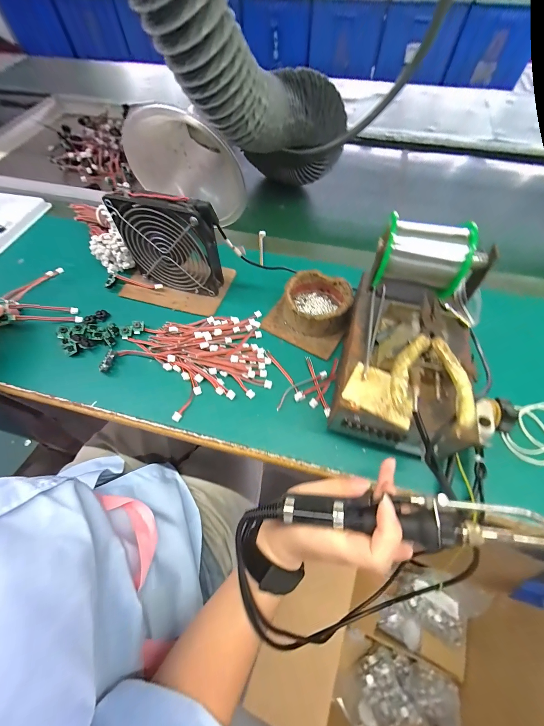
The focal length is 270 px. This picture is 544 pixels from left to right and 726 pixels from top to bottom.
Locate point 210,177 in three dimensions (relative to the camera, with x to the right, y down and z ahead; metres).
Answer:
(-0.111, -0.335, 0.493)

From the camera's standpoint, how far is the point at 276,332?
356 millimetres

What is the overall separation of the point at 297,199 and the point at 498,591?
36.87 inches

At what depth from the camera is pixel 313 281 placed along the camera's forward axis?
1.213 feet

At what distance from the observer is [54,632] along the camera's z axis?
17.1cm

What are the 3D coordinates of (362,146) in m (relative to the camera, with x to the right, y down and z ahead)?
(0.206, -0.494, 0.621)

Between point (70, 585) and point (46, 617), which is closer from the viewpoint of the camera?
point (46, 617)

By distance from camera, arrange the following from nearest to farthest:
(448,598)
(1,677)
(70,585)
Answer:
(1,677) → (70,585) → (448,598)

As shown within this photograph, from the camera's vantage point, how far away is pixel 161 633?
274 millimetres

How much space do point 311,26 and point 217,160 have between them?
2.246 meters

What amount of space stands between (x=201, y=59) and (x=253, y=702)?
1032mm

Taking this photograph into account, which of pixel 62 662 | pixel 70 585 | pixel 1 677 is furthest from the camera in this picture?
pixel 70 585

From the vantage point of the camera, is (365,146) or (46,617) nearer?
(46,617)

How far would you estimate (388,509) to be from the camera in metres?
0.185

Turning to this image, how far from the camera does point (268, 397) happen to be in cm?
30.7

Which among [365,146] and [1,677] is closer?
[1,677]

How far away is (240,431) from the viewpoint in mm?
292

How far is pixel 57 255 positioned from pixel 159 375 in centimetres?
36.5

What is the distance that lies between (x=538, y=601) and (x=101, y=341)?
0.922 m

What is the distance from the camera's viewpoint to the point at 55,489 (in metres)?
0.271

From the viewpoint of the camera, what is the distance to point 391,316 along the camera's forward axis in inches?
10.69

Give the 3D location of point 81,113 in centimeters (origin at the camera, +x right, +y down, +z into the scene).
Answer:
(-49.4, -64.8, 70.6)
